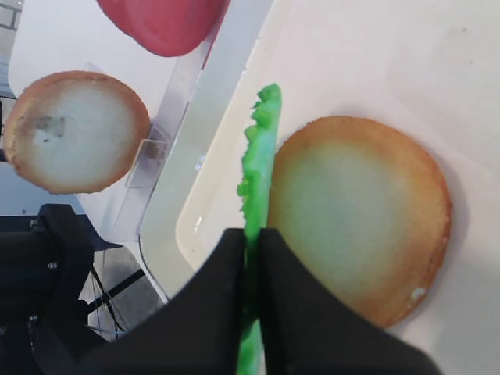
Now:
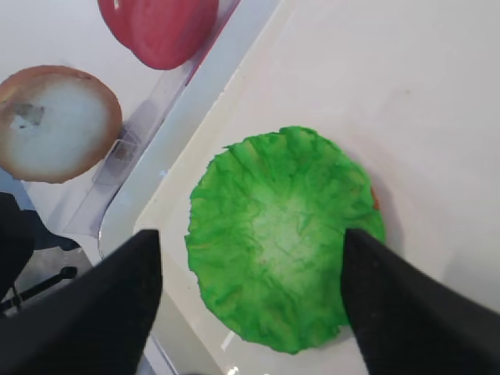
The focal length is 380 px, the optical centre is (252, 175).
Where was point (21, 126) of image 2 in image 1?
[44, 140]
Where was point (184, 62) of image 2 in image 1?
[200, 42]
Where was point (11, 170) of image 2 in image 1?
[45, 186]
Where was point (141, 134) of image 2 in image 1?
[170, 130]
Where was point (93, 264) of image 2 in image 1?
[143, 269]
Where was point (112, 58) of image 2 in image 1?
[133, 54]
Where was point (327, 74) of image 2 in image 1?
[362, 26]
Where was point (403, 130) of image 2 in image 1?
[468, 80]
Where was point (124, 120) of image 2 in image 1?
[152, 117]
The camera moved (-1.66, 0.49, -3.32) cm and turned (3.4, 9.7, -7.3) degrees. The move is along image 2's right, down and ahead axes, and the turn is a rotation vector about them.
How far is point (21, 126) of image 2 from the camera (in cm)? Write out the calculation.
Match in image 1: (44, 140)
Lens distortion: small
With the camera's turn undone = (44, 140) rotated by (-3.4, -9.7, 7.3) degrees = (-42, 126)
Shift in x = -42 - 21 = -63 px
Pixels from centre = -42 - 252 = -294 px
Depth = (focal length * move right - pixels from centre * move ahead) / shift = (380 * (-1.66) - (-294) * (-3.32)) / (-63) = (-630.8 - 976.08) / (-63) = -1606.88 / (-63) = 25.5 cm
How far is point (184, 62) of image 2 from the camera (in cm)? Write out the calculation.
Match in image 1: (200, 42)
Lens distortion: small
With the camera's turn undone = (200, 42) rotated by (-3.4, -9.7, 7.3) degrees = (151, 53)
Shift in x = 151 - 184 = -33 px
Pixels from centre = 151 - 252 = -101 px
Depth = (focal length * move right - pixels from centre * move ahead) / shift = (380 * (-1.66) - (-101) * (-3.32)) / (-33) = (-630.8 - 335.32) / (-33) = -966.12 / (-33) = 29.3 cm
